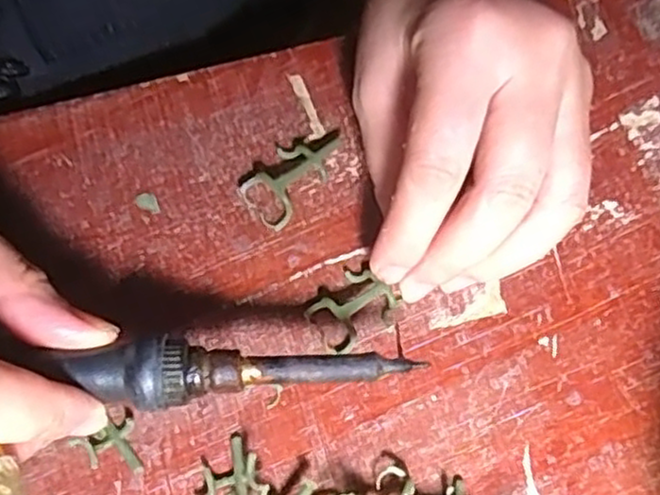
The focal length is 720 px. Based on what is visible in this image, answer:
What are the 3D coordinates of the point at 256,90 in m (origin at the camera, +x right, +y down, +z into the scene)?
(-0.028, -0.061, 0.288)

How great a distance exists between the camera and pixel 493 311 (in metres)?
0.26

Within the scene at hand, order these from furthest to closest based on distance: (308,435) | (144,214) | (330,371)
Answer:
(144,214) > (308,435) > (330,371)

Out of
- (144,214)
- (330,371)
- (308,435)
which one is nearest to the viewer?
(330,371)

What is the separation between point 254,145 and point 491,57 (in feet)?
0.34

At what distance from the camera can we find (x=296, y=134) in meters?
0.28

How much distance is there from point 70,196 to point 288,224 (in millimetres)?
81

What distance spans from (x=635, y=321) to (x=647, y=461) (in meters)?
0.05

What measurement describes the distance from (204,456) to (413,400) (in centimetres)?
7.4

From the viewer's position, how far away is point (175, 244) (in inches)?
10.46

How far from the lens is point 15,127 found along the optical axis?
0.28 metres

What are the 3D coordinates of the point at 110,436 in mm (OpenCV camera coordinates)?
(-73, 63, 238)

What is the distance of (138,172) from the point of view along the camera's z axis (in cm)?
27.6

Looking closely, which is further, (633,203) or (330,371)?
(633,203)

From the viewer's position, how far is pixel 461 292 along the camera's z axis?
261mm

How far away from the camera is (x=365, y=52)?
9.86 inches

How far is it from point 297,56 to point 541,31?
0.11 metres

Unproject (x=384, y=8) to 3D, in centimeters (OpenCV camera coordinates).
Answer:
(1.8, -7.8, 24.4)

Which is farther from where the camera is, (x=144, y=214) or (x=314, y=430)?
(x=144, y=214)

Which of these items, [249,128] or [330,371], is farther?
[249,128]

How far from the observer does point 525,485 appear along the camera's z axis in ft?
0.78

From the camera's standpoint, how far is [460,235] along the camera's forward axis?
0.23 meters

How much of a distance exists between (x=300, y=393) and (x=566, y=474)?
0.313 ft
